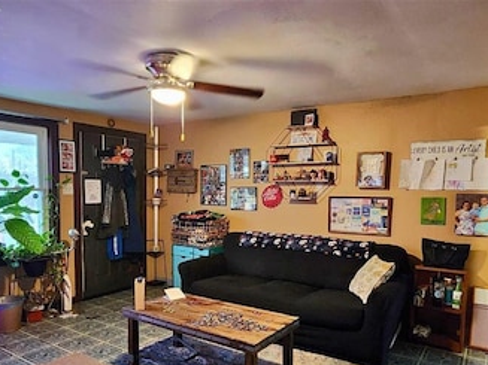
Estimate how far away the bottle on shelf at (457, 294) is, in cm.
337.3
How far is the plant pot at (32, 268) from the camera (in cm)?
387.7
